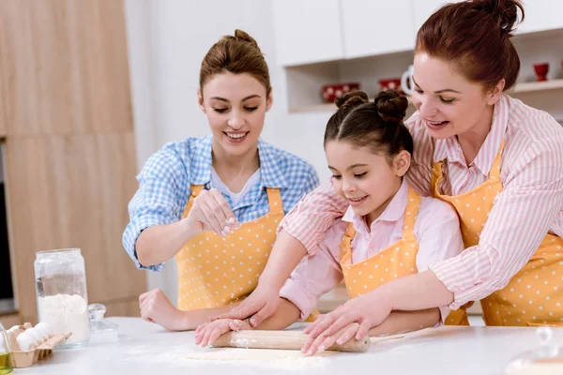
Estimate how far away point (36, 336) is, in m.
2.620
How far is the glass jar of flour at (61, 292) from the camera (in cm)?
274.7
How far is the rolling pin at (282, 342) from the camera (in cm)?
256.3
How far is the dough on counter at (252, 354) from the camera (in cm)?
252.9
